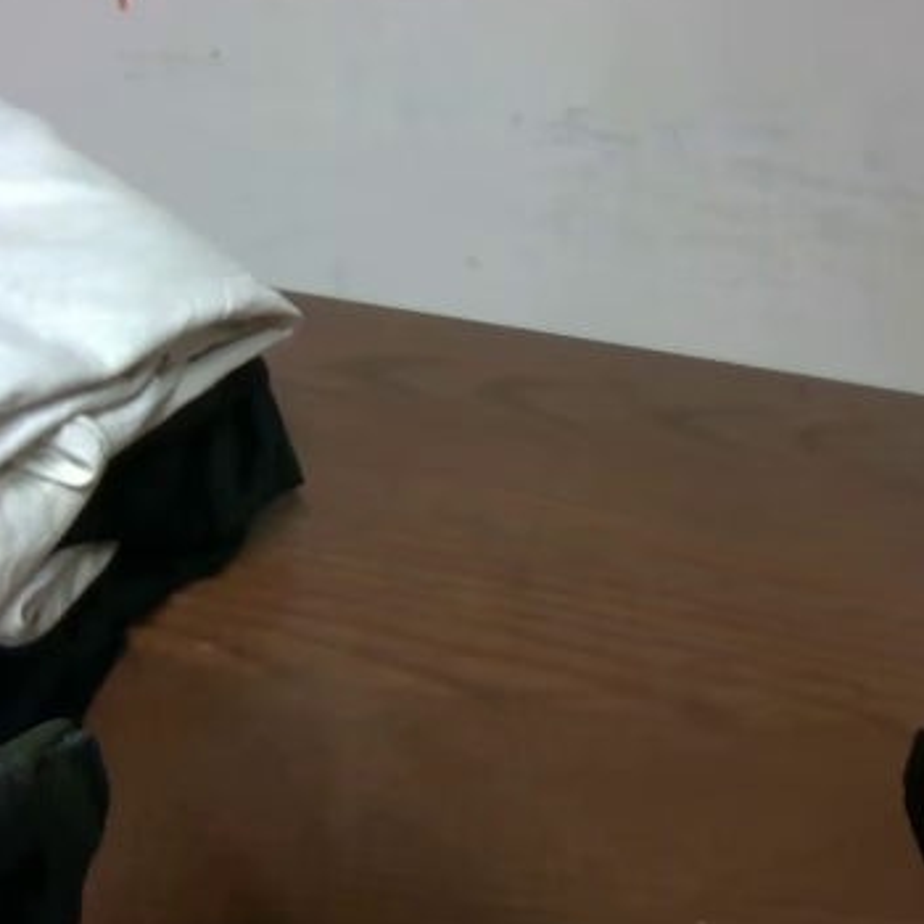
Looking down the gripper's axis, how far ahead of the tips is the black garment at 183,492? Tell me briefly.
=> Approximately 205 millimeters.
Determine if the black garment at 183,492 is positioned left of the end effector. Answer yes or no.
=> Yes.
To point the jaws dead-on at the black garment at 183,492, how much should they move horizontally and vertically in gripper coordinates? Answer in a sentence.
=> Go 119 millimeters to the left and 77 millimeters down.
